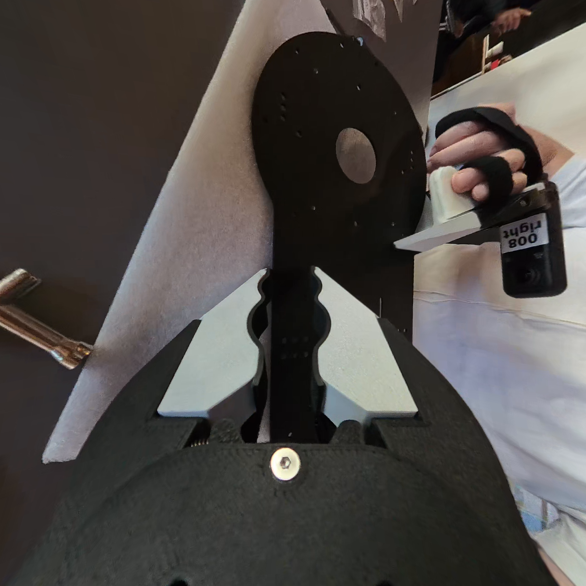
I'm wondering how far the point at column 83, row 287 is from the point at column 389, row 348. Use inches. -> 4.5
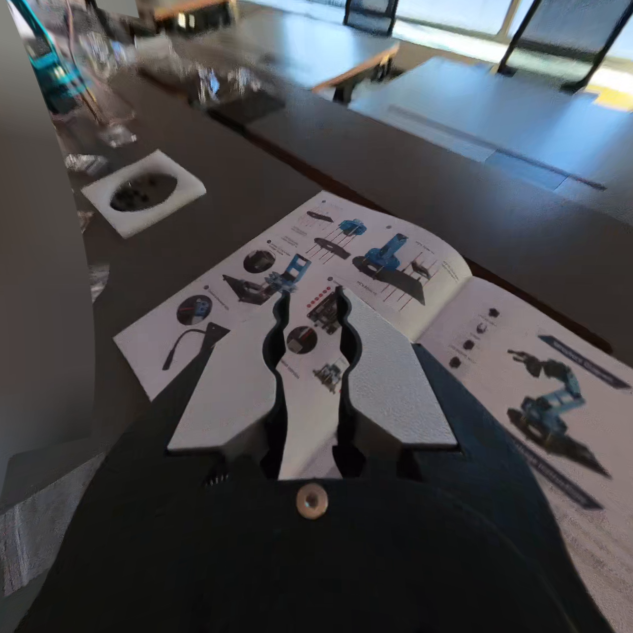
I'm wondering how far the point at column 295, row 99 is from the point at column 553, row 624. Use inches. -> 24.2
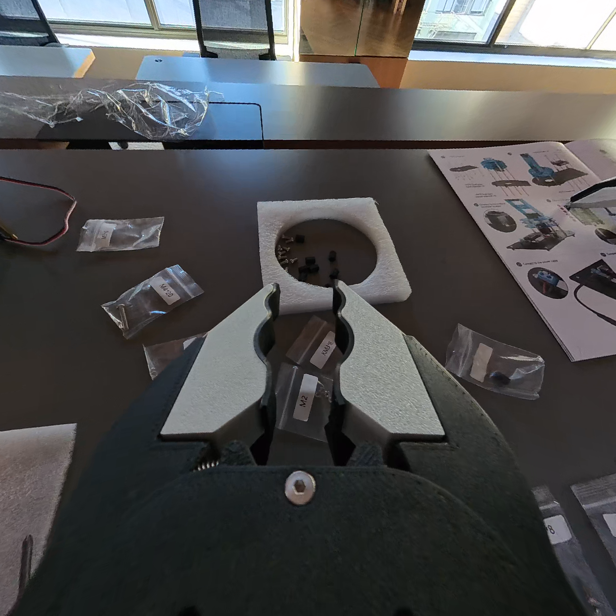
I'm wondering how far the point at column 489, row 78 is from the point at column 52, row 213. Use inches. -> 161.2
